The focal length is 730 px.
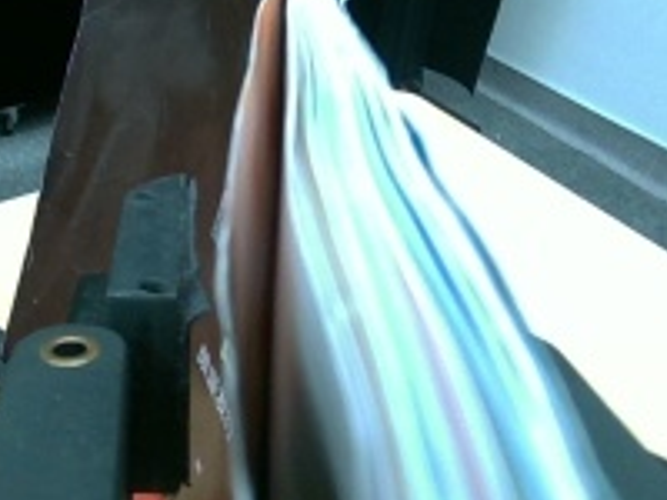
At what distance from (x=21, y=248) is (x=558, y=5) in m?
1.524

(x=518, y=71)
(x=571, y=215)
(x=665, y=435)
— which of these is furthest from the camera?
(x=518, y=71)

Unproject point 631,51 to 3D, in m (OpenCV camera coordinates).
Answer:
(0.598, -0.410, 1.600)

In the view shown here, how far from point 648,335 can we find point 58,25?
1304 millimetres

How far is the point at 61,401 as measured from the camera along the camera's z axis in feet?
0.204

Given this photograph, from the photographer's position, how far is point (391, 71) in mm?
1673

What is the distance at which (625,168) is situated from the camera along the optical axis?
5.494ft

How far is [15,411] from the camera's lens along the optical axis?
2.37 inches

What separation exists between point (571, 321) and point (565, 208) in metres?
0.109

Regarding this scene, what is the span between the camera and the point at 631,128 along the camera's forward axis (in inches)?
65.47

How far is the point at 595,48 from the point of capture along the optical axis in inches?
65.35

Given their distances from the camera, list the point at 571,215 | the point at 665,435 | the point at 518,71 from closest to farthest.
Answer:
the point at 665,435 < the point at 571,215 < the point at 518,71

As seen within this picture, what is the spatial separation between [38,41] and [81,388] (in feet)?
4.955

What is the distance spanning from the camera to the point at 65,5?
53.99 inches

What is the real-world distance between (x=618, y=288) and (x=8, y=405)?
1.471 feet

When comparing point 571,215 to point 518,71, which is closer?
point 571,215

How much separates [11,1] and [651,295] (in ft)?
4.122

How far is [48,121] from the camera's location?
1.621 meters

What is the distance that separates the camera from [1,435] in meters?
0.057

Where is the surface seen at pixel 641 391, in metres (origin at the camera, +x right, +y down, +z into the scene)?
(0.150, 0.070, 0.408)

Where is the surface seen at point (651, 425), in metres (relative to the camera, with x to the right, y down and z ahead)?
(0.149, 0.083, 0.393)
